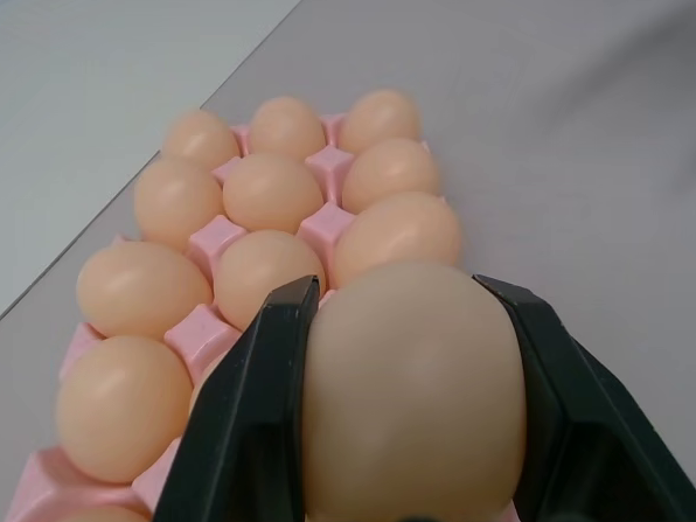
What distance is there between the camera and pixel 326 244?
0.170 m

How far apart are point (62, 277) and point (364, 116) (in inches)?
6.48

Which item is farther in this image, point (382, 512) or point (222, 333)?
point (222, 333)

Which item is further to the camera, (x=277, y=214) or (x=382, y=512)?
(x=277, y=214)

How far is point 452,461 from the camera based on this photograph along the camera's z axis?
0.065 metres

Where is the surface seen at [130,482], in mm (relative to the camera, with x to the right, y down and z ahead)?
(-60, 61, 124)

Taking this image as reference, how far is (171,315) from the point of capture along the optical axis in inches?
6.02

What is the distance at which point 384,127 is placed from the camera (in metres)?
0.213

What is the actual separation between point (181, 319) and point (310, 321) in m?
0.087

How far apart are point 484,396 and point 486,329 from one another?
1.1 cm

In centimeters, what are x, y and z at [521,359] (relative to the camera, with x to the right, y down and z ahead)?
(2.7, 1.5, 7.1)

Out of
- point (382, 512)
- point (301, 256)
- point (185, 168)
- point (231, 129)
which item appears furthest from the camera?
point (231, 129)

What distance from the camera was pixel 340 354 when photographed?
0.071 m

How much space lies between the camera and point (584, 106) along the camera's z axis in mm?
267

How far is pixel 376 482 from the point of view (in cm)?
6.4

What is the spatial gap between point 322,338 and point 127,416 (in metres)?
0.081

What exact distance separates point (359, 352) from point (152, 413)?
84 millimetres

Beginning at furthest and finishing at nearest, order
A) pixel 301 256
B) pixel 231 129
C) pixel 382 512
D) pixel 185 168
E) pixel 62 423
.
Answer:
pixel 231 129, pixel 185 168, pixel 301 256, pixel 62 423, pixel 382 512

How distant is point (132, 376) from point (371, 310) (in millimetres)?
88

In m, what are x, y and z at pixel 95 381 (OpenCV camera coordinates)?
(-0.069, 0.033, 0.125)

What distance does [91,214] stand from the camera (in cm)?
25.1

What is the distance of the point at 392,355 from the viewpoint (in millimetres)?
69

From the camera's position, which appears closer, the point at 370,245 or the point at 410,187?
the point at 370,245
